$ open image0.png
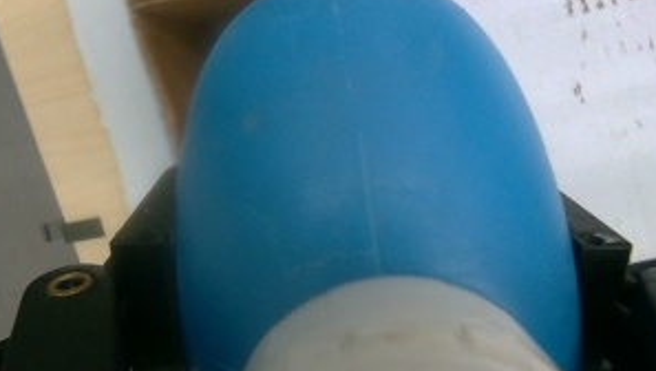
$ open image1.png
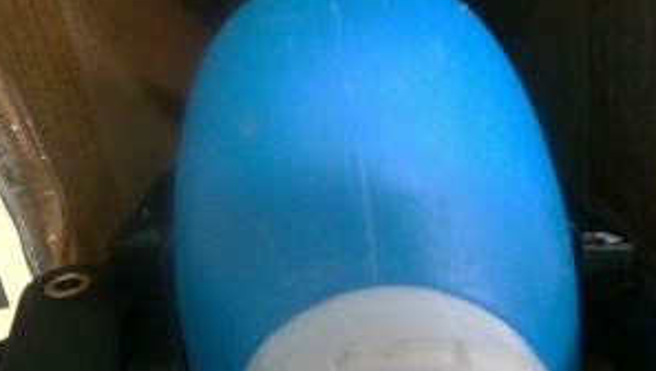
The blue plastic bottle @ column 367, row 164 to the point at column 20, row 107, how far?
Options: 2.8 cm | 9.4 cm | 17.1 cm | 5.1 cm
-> 5.1 cm
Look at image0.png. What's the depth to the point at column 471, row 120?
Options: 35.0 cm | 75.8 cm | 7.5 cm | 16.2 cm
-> 7.5 cm
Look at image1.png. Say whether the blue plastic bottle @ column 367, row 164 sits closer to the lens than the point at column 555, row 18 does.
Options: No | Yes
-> Yes
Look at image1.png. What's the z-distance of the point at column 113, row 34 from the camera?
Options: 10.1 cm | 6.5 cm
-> 10.1 cm
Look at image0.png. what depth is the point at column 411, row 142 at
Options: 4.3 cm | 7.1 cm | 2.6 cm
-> 7.1 cm
